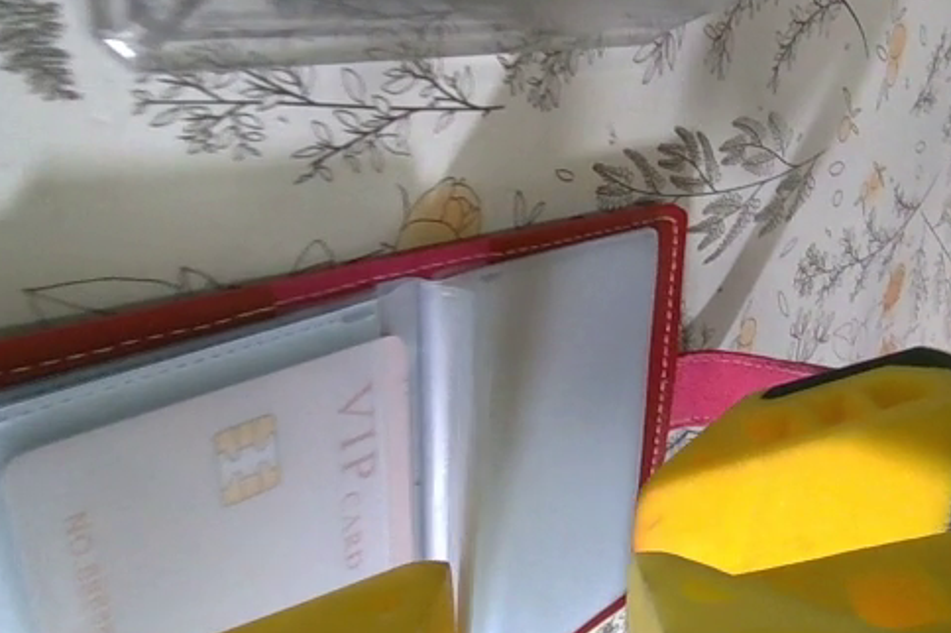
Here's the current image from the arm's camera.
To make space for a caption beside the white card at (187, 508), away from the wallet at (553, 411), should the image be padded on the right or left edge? left
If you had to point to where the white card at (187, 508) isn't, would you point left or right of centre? right
